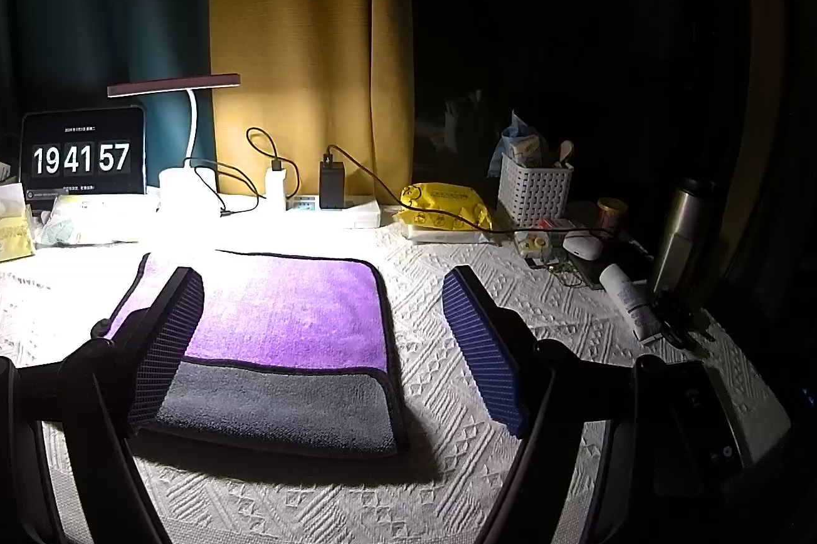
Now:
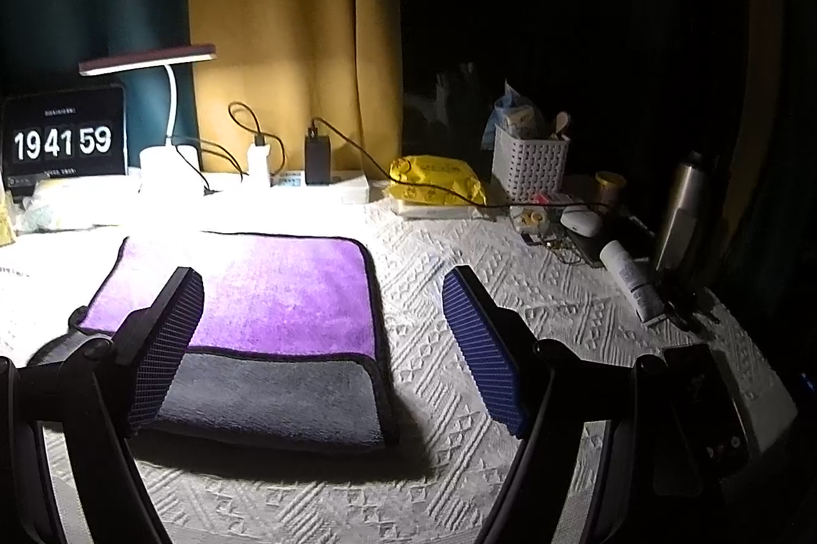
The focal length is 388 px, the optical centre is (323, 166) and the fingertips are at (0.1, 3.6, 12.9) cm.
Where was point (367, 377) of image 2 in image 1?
[380, 389]
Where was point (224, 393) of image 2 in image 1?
[246, 403]
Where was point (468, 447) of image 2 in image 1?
[473, 454]
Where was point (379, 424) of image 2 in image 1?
[391, 432]
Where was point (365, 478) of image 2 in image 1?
[378, 481]
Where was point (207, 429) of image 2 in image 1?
[231, 436]
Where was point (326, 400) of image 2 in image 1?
[342, 410]
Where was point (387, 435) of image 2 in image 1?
[399, 442]
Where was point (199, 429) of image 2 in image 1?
[224, 436]
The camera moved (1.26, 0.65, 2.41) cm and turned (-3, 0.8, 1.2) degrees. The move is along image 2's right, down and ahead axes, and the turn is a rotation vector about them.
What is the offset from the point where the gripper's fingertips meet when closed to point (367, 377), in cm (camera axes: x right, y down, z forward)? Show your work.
Match in image 1: (380, 389)
Lens distortion: too large to triangulate
Estimated depth ≈ 26.0 cm
Right of the camera ≈ 3.3 cm
Down from the camera ≈ 15.9 cm
From the fingertips = (right, down, depth) − fingertips = (3.3, 15.9, 26.0) − (0.1, 3.6, 12.9) = (3.2, 12.3, 13.1) cm
Between the fingers? no
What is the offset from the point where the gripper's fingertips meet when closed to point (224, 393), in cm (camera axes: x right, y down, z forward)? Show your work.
Match in image 1: (246, 403)
Lens distortion: too large to triangulate
Estimated depth ≈ 24.2 cm
Right of the camera ≈ -7.3 cm
Down from the camera ≈ 16.7 cm
From the fingertips = (right, down, depth) − fingertips = (-7.3, 16.7, 24.2) − (0.1, 3.6, 12.9) = (-7.4, 13.1, 11.3) cm
Between the fingers? no
